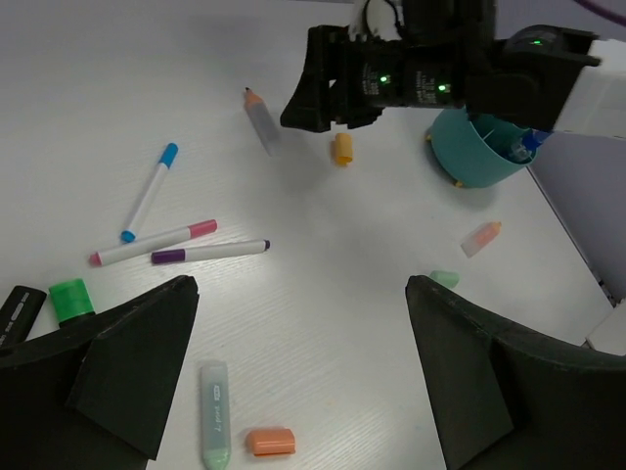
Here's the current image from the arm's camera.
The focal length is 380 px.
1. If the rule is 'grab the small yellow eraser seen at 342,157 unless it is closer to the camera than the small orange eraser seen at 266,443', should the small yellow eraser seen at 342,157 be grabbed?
yes
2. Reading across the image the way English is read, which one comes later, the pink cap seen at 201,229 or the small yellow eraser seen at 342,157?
the small yellow eraser
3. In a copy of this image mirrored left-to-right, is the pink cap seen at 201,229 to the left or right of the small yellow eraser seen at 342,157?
right
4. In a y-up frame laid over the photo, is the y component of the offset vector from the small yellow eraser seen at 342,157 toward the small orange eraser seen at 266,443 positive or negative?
negative
